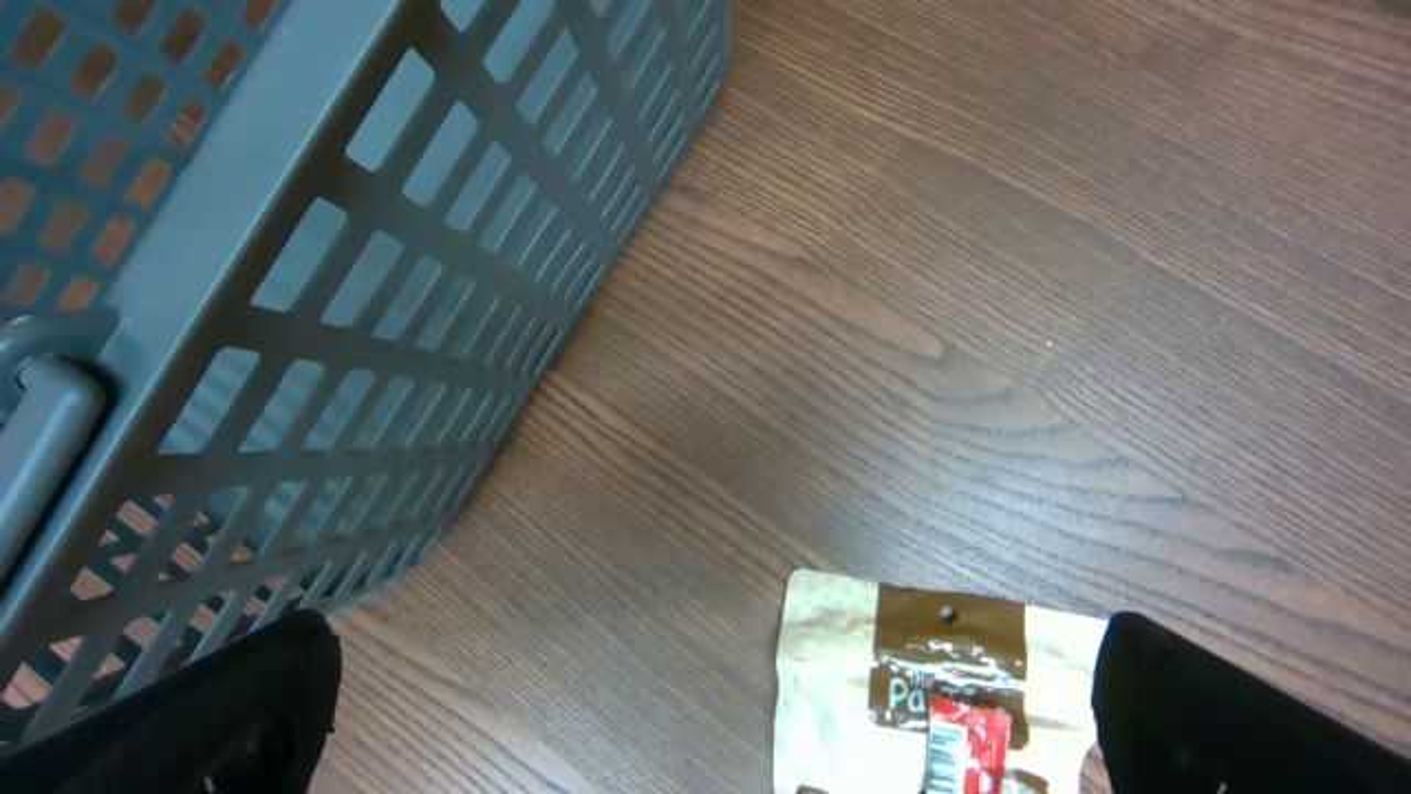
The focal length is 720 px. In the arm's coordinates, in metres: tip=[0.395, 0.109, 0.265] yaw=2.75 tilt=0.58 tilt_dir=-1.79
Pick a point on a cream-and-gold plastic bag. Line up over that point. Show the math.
Cream-and-gold plastic bag: pixel (885, 642)
Going straight down, the gripper lands at: (764, 527)
Error right in the image ≈ 0.058 m
Error up in the image ≈ -0.052 m
Image right, in the arm's axes = (cos(yaw), sin(yaw)) = (cos(2.75), sin(2.75)) = (-0.924, 0.382)
Image up, in the arm's axes = (-sin(yaw), cos(yaw)) = (-0.382, -0.924)
Move = error right * image right + error up * image up = 0.058 * (-0.924, 0.382) + (-0.052) * (-0.382, -0.924) = (-0.034, 0.070) m
New position = tip + move = (0.395, 0.109) + (-0.034, 0.070) = (0.361, 0.179) m
Length of the move = sqrt((-0.034)^2 + 0.070^2) = 0.078 m
Lined up to begin with (within 0.02 m)? 0.078 >= 0.02, so no
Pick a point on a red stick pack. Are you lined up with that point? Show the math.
Red stick pack: pixel (966, 739)
Going straight down, the gripper lands at: (764, 527)
Error right in the image ≈ 0.090 m
Error up in the image ≈ -0.088 m
Image right, in the arm's axes = (cos(yaw), sin(yaw)) = (cos(2.75), sin(2.75)) = (-0.924, 0.382)
Image up, in the arm's axes = (-sin(yaw), cos(yaw)) = (-0.382, -0.924)
Move = error right * image right + error up * image up = 0.090 * (-0.924, 0.382) + (-0.088) * (-0.382, -0.924) = (-0.050, 0.116) m
New position = tip + move = (0.395, 0.109) + (-0.050, 0.116) = (0.345, 0.225) m
Length of the move = sqrt((-0.050)^2 + 0.116^2) = 0.126 m
Lined up (within 0.02 m)? 0.126 >= 0.02, so no
